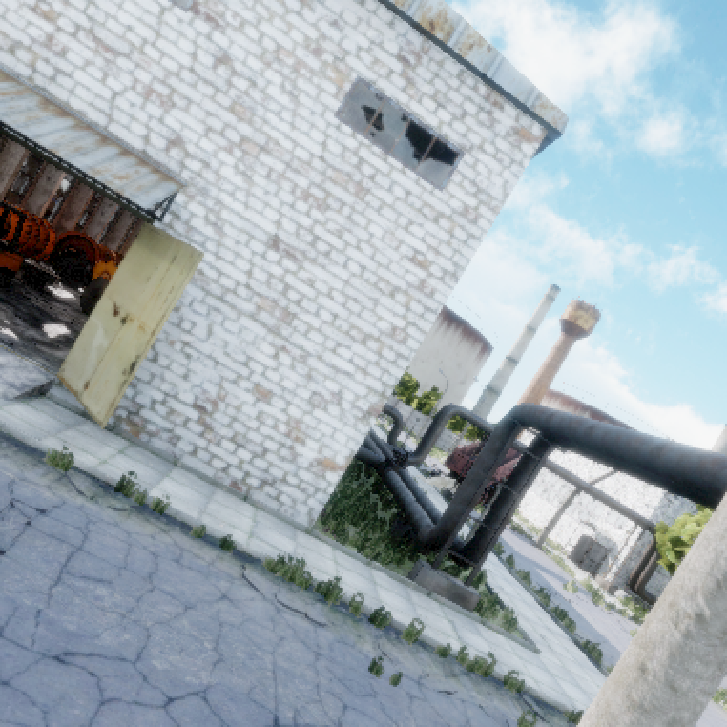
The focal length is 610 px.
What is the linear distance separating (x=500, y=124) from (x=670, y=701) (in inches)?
555

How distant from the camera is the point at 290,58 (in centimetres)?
1416

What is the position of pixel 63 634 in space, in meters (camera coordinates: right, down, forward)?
(-3.01, 2.77, 6.18)

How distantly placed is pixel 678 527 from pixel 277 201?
106 feet

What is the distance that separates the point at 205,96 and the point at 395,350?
6.75 meters

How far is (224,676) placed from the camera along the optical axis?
6.85m

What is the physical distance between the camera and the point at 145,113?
13914 millimetres

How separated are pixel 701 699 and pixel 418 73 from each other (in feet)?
46.9

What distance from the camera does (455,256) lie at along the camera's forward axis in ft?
48.1

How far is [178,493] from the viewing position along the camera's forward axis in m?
12.0

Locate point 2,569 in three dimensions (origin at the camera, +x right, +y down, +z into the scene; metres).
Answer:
(-3.88, 2.27, 6.74)

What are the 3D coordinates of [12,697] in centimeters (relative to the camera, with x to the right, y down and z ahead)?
(-291, 280, 506)

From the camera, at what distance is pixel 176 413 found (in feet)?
46.4

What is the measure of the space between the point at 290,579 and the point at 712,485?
22.9 feet

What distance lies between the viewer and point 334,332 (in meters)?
14.4

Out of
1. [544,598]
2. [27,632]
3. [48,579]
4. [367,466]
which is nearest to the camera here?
[27,632]

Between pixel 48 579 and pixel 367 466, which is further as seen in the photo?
pixel 367 466

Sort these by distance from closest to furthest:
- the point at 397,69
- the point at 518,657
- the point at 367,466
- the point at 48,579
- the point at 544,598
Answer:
the point at 48,579
the point at 518,657
the point at 397,69
the point at 544,598
the point at 367,466

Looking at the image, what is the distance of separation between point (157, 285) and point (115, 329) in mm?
1347

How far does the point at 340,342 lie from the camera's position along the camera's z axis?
47.4 ft

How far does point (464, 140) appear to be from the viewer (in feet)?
47.9

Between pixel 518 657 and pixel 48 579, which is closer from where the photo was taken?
pixel 48 579

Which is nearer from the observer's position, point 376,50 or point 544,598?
point 376,50
